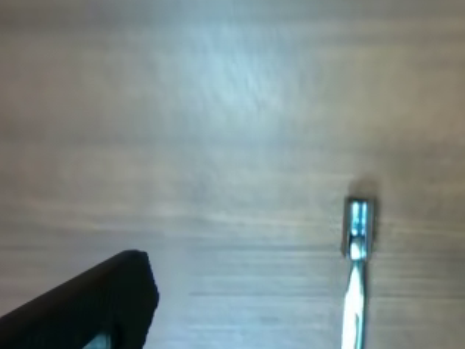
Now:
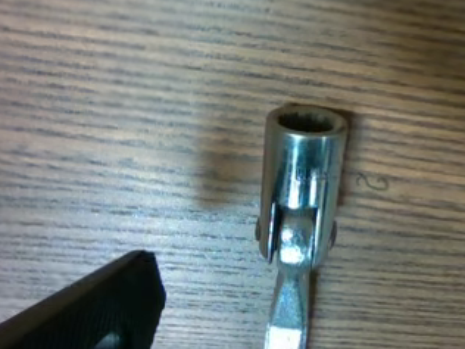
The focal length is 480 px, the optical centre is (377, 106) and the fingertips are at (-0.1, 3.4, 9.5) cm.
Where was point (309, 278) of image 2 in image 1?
[363, 265]
